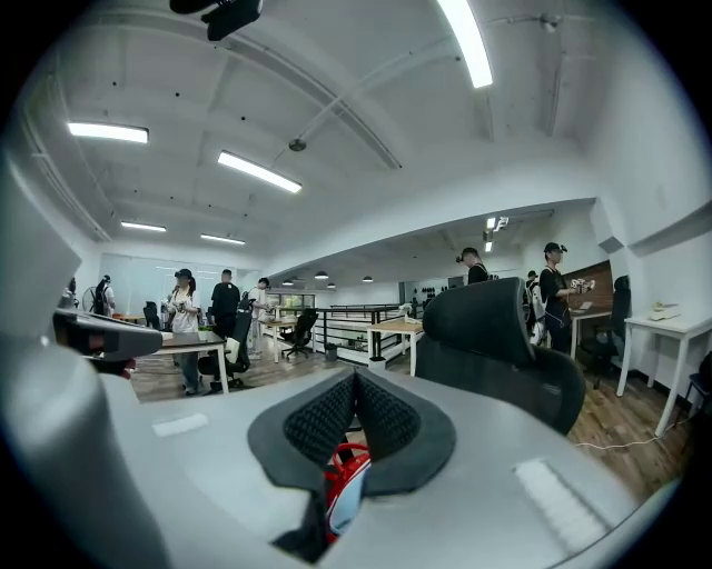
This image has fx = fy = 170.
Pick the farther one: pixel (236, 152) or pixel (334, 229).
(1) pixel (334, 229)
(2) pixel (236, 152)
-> 1
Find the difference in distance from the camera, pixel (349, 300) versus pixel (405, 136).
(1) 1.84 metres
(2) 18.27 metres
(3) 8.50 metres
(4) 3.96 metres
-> 4
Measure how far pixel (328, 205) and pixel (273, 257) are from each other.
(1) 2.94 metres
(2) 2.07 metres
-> 1
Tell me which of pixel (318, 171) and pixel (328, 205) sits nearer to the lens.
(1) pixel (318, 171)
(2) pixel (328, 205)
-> 1
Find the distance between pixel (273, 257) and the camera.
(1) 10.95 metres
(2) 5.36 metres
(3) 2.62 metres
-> 2
